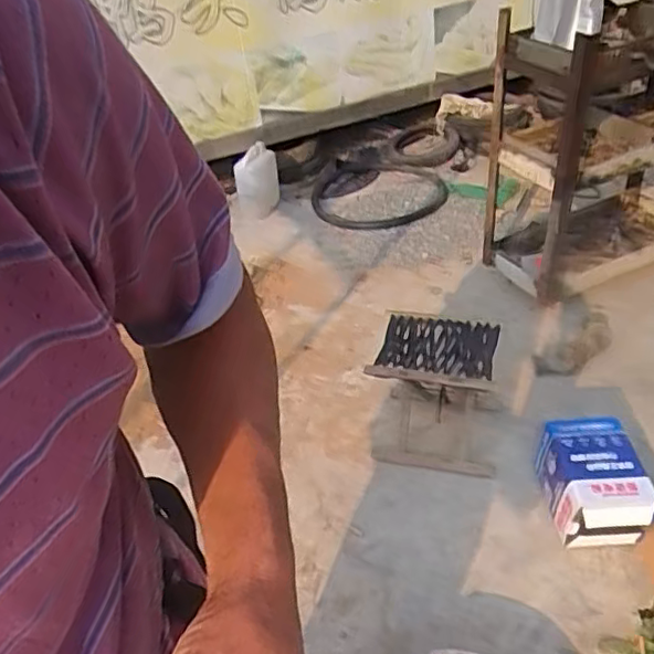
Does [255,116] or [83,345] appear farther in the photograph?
[255,116]

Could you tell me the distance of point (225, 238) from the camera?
38.6 centimetres

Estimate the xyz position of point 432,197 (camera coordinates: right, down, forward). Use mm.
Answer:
(438, -539, 2710)

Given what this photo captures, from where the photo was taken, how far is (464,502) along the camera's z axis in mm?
1540

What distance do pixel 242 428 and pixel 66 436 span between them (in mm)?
137

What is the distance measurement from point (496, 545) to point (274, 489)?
123.2cm

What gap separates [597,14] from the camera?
5.227 ft

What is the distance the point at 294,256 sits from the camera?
2.482 meters

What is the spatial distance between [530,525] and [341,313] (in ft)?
3.064

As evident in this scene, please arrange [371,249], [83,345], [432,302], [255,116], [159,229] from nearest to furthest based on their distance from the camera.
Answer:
[83,345] → [159,229] → [432,302] → [371,249] → [255,116]

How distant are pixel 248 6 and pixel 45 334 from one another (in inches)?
106.75

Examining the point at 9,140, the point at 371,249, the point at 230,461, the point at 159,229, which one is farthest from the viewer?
the point at 371,249

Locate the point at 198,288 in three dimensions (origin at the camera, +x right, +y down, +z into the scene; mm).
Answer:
(-74, -22, 376)

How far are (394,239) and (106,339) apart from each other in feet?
7.578

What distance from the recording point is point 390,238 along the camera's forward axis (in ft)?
8.346

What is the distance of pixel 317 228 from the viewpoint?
2.753 metres

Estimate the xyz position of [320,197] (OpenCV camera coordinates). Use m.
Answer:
(-0.027, -0.573, 2.882)

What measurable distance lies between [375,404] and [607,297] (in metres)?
0.862

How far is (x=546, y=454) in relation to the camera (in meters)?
1.469

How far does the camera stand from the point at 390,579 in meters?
1.416

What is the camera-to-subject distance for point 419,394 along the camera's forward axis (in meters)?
1.776

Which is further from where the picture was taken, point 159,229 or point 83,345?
point 159,229

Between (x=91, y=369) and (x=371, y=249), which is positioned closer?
(x=91, y=369)
